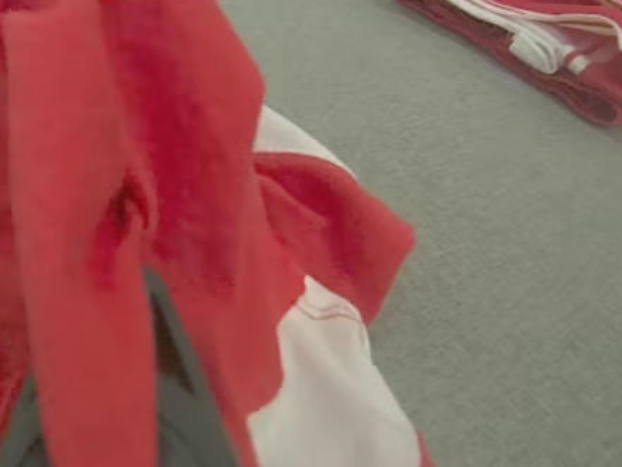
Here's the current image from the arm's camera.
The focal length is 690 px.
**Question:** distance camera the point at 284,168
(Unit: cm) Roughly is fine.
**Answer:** about 23 centimetres

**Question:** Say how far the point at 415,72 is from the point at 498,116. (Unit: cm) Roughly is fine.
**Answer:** about 4 centimetres

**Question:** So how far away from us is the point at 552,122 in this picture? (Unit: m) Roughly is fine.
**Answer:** about 0.37 metres

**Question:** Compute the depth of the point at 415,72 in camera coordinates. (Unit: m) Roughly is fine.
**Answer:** about 0.36 metres

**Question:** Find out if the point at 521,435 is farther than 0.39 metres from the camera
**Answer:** no

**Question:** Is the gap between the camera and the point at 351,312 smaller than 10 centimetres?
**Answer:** no

